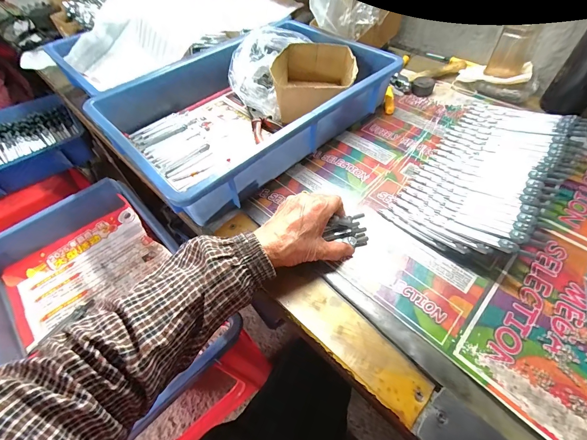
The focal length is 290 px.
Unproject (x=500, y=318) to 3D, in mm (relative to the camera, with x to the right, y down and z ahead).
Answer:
(212, 101, 297)

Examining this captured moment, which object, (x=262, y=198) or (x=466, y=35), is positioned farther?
(x=466, y=35)

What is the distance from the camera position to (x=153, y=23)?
0.638 m

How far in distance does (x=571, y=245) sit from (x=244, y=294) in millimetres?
380

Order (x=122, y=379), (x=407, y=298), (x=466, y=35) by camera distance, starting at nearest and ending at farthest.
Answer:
(x=122, y=379) → (x=407, y=298) → (x=466, y=35)

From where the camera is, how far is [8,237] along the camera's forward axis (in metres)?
0.513

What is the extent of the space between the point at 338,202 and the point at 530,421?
0.256m

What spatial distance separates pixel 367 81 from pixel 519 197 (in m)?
0.259

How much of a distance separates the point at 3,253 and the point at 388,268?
2.145ft

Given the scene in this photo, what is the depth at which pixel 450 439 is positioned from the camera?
9.19 inches

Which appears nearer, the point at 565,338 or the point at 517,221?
the point at 565,338

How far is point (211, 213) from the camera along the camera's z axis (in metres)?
0.368

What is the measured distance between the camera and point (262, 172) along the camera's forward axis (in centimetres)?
39.7

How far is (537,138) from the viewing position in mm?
415

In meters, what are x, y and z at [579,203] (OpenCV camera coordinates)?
(0.377, -0.021, 0.381)

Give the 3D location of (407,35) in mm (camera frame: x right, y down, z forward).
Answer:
(253, -413, 647)

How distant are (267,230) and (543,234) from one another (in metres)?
0.334

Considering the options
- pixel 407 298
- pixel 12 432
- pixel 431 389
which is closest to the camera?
pixel 12 432

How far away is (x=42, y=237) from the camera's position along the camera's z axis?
55.2 centimetres

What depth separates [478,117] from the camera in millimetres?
488

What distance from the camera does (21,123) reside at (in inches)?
28.29

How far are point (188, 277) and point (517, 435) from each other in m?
0.316

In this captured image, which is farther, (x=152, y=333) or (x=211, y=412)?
(x=211, y=412)
